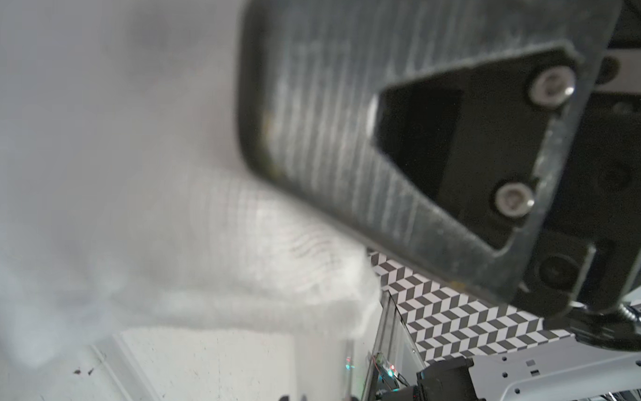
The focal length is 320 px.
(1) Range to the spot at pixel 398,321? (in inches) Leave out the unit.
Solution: 26.5
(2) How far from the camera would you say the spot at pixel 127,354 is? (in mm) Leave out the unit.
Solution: 186
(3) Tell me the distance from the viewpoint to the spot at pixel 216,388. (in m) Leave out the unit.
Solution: 0.233
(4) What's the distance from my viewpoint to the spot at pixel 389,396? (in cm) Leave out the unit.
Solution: 41.7
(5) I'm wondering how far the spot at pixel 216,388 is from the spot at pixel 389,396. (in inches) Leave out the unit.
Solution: 10.9
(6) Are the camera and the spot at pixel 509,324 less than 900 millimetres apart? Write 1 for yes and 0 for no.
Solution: 1
